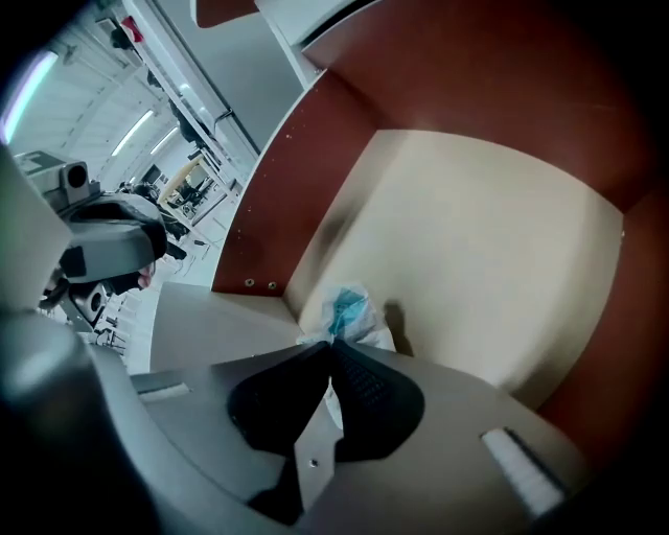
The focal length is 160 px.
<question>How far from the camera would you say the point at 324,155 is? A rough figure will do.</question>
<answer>150 mm</answer>
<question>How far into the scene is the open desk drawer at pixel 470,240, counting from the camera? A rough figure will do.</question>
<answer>93 mm</answer>
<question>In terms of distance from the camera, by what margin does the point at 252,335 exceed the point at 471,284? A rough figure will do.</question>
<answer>52 mm</answer>
